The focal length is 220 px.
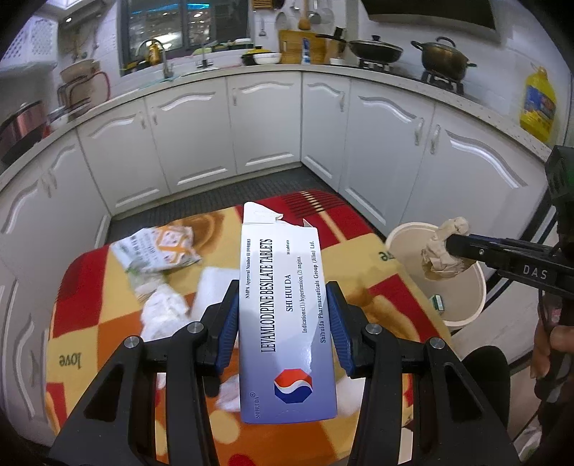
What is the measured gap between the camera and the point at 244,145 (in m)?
1.28

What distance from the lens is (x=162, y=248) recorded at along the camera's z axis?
277 millimetres

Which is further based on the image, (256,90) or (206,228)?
(256,90)

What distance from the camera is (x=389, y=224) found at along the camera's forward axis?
0.92 meters

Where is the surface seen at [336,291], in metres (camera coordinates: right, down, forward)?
(0.027, 0.029, 0.108)

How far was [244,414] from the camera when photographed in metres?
0.07

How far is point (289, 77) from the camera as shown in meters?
1.07

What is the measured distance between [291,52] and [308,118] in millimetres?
518

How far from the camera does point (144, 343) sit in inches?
2.70

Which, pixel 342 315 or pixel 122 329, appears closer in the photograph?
pixel 342 315

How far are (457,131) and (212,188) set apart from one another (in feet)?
4.43

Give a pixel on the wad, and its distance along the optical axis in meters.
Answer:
(445, 253), 0.158 meters

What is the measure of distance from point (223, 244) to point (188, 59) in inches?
63.50

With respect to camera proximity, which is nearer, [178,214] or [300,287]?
[300,287]

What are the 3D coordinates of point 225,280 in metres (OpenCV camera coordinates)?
(-0.065, 0.051, 0.238)

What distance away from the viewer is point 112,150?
0.89 metres

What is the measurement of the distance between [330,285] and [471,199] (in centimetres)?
69.6

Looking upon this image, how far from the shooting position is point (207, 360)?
65 millimetres

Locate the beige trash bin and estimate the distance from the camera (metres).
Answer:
[463,312], 0.352 metres
